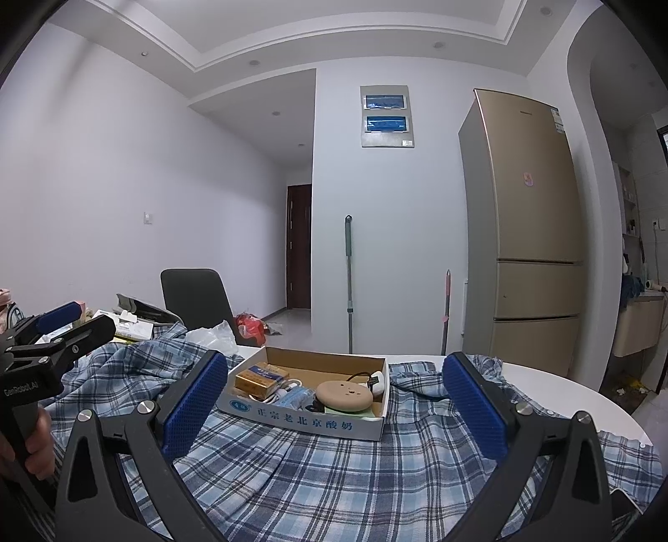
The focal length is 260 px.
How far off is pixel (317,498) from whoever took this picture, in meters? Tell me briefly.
Pixel (317,498) sits 0.177 meters from the camera.
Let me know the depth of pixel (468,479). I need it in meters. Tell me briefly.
Looking through the camera, pixel (468,479) is about 0.175 meters away.
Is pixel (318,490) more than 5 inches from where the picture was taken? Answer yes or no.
yes
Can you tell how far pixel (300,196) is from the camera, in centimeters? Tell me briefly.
In this image, the depth of pixel (300,196) is roughly 425.1 centimeters.
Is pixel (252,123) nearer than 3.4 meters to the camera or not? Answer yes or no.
yes
